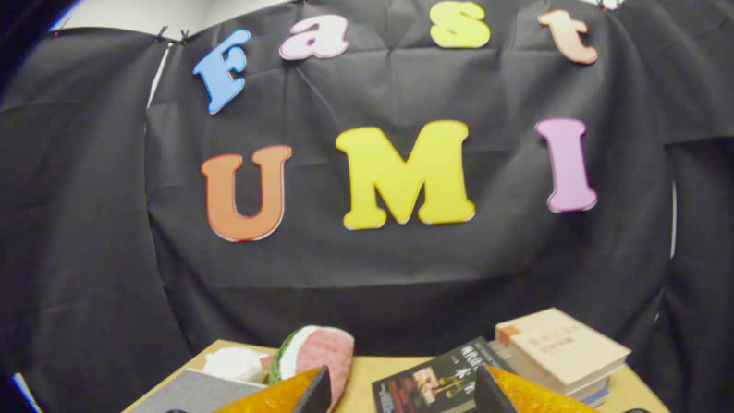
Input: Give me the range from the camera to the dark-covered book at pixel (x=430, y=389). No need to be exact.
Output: 426 millimetres.
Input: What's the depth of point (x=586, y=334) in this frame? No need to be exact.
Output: 415 millimetres.
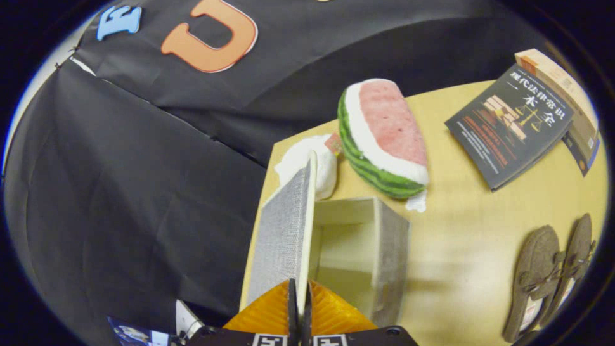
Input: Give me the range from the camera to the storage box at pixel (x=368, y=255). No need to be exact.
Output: 336 millimetres.
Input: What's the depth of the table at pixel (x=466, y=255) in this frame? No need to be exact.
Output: 227 millimetres.
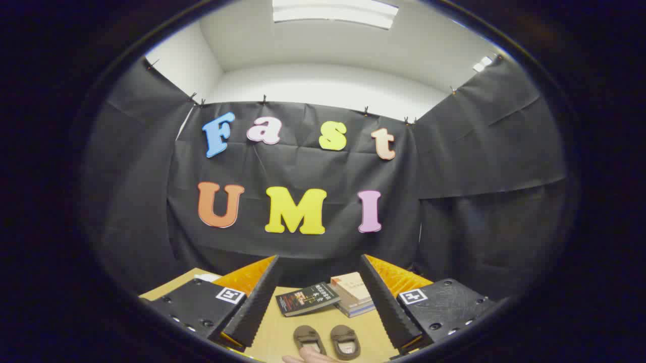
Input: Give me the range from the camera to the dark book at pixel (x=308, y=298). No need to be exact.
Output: 531 millimetres.
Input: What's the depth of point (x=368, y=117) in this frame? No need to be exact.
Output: 1199 millimetres.
